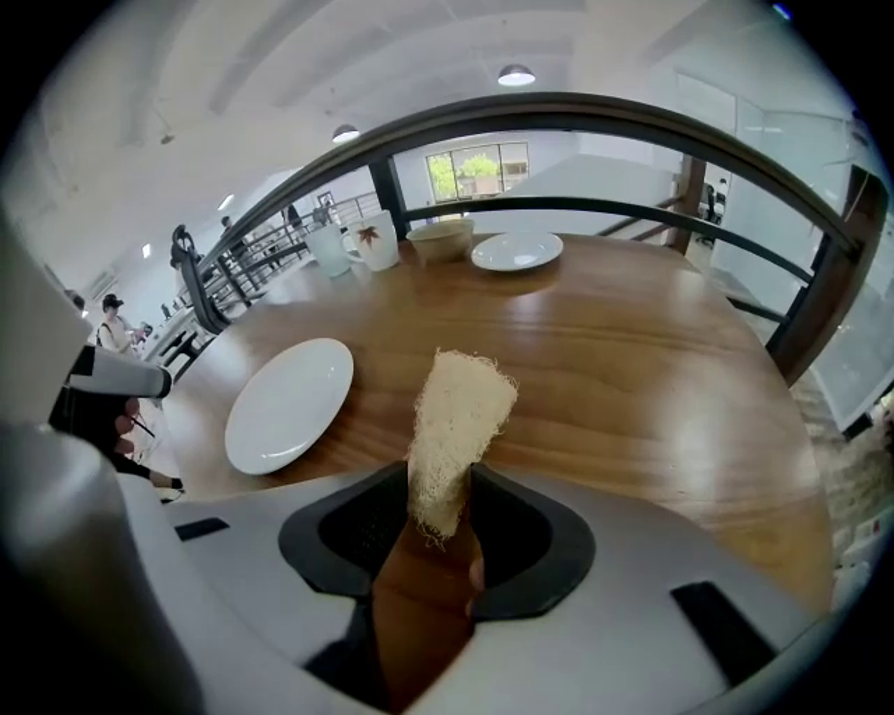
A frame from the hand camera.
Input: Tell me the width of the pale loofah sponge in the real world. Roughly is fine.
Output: About 4 centimetres
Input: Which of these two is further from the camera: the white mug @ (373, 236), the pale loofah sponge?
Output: The white mug
